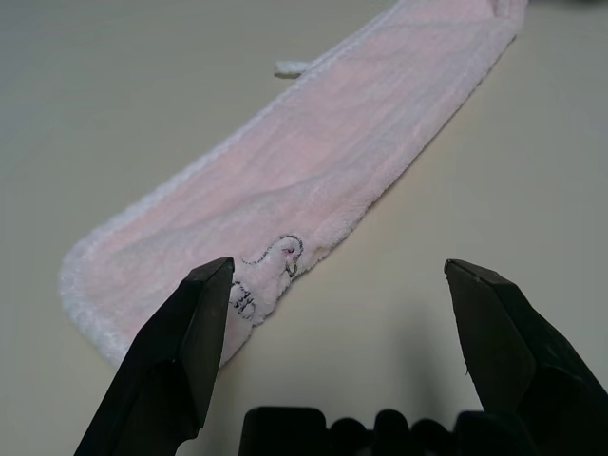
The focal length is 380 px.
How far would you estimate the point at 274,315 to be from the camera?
6.99 inches

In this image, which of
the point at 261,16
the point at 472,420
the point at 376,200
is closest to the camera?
the point at 472,420

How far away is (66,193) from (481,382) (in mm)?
264

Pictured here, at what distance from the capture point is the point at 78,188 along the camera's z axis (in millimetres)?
252

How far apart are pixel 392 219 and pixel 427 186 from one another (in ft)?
0.10

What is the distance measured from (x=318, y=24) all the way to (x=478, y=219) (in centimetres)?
27.1

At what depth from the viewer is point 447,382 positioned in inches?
5.91

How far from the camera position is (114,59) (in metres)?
0.37

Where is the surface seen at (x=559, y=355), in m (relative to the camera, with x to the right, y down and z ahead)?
(0.052, 0.025, 0.075)

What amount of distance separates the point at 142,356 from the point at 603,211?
0.728 ft

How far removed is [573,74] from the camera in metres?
0.27

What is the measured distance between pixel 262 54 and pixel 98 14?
0.864 ft

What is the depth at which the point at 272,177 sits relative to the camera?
0.23 meters

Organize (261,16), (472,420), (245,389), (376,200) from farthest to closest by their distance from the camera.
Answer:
(261,16), (376,200), (245,389), (472,420)

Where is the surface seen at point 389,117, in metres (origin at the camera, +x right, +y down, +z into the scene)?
(0.057, -0.077, 0.248)

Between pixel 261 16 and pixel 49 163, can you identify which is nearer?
pixel 49 163

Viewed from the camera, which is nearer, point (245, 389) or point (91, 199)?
point (245, 389)

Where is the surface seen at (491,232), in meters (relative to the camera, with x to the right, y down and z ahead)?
(0.097, -0.001, 0.192)

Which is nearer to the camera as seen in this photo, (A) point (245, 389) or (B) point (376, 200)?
(A) point (245, 389)

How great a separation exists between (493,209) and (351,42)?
0.624ft

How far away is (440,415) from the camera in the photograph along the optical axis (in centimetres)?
14.3

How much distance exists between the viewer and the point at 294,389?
155mm

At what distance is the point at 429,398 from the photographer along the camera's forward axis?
5.80 inches
